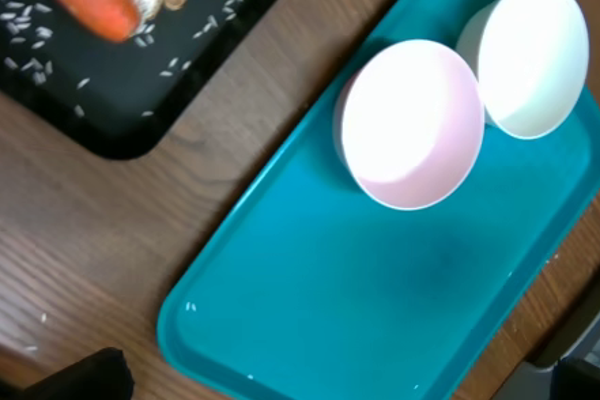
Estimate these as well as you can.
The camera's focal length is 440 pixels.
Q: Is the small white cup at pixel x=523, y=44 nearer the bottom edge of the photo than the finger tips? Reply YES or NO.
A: NO.
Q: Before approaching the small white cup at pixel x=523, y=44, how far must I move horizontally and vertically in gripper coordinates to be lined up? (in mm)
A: The gripper should go 155 millimetres right and 39 millimetres up.
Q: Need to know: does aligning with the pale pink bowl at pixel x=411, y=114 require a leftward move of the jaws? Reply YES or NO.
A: NO
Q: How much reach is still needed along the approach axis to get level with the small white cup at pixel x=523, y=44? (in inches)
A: Still 13.0 inches.
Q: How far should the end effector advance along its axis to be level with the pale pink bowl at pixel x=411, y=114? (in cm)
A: About 28.0 centimetres, forward only.
